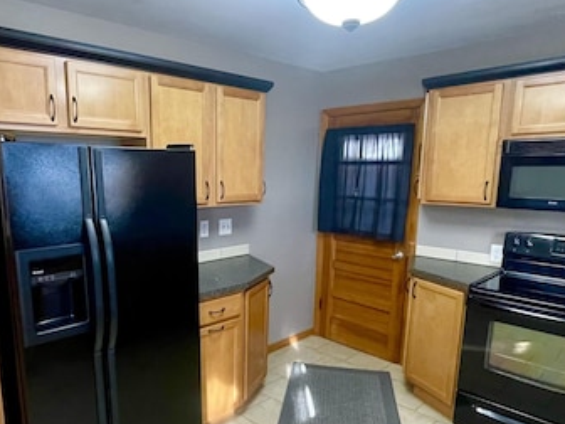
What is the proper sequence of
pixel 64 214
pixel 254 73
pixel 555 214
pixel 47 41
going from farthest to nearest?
pixel 254 73 → pixel 555 214 → pixel 47 41 → pixel 64 214

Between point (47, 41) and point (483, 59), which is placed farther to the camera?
point (483, 59)

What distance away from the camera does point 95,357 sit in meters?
1.73

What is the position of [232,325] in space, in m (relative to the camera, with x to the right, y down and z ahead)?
(-0.33, 0.72, 2.59)

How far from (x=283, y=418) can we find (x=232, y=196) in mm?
1532

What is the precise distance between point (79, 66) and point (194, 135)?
74 centimetres

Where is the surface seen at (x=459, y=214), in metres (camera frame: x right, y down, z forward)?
(1.28, 0.04, 3.33)

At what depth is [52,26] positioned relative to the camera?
2.30 meters

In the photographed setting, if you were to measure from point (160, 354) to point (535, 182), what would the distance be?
2.37 m

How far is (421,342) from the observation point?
118 inches

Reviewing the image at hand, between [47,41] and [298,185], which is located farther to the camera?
[298,185]

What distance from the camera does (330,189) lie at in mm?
3892

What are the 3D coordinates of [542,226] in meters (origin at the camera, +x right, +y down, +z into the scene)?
(1.66, 0.12, 2.98)

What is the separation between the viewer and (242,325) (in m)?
2.67

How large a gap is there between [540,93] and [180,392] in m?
2.62

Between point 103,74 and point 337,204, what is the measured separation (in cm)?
228

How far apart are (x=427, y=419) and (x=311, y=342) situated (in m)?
1.40

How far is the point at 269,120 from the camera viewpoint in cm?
356

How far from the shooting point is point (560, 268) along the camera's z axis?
9.20ft

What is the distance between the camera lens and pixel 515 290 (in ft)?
8.46

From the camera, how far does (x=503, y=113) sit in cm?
282

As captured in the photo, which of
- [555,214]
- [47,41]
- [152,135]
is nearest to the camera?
[47,41]

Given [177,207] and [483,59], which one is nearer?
[177,207]
